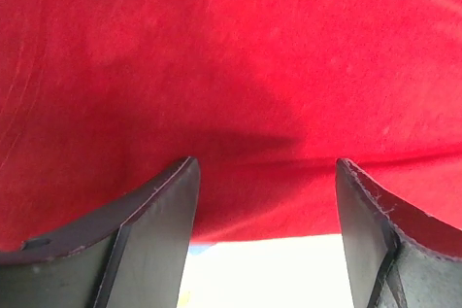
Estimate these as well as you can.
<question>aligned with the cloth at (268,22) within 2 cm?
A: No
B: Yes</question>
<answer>A</answer>
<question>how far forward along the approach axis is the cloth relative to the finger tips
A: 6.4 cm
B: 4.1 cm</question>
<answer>B</answer>
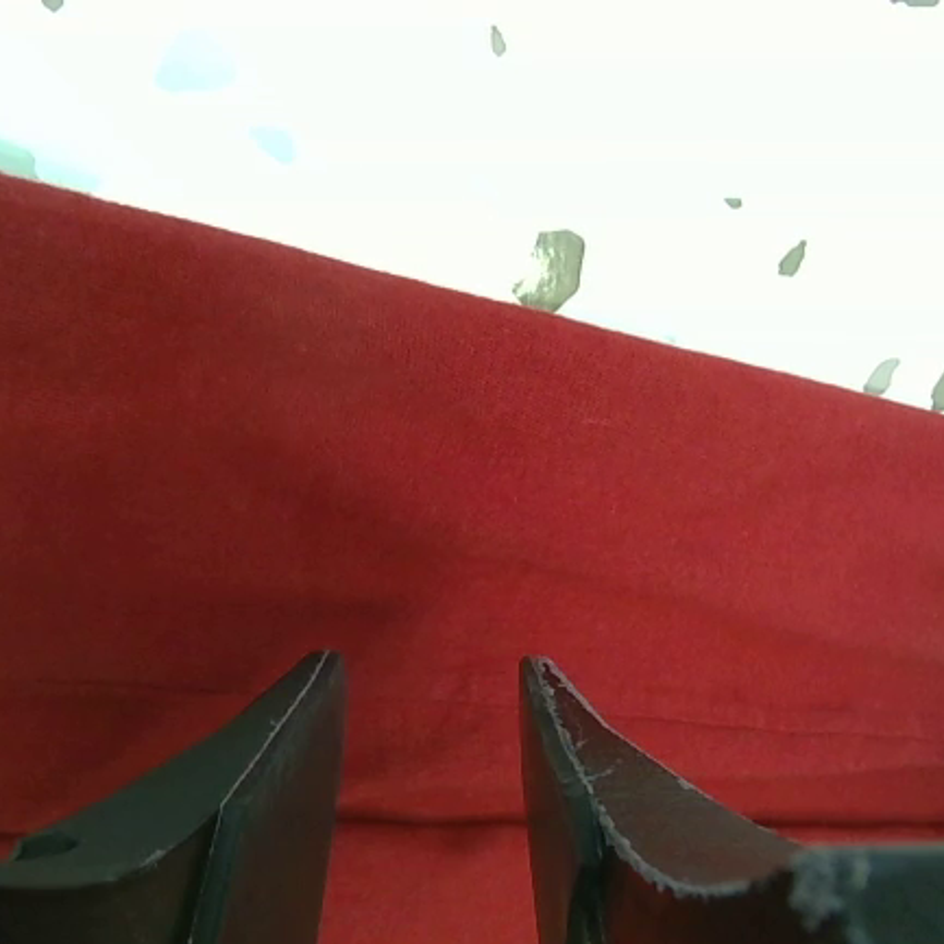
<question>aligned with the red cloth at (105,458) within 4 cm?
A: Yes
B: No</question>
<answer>B</answer>
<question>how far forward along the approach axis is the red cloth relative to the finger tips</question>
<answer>1.7 cm.</answer>
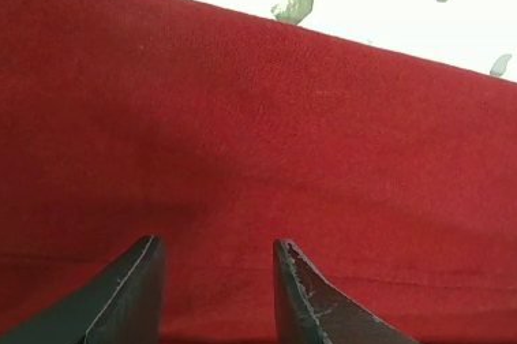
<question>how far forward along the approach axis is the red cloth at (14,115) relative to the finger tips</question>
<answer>1.7 cm.</answer>
